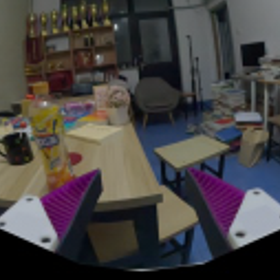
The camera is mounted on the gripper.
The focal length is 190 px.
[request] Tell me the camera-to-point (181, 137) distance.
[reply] 2.68 m
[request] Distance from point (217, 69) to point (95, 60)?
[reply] 2.72 m
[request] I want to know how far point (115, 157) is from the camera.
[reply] 0.53 m
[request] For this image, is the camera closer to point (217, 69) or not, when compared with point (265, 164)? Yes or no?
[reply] no
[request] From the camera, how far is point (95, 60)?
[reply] 3.45 m
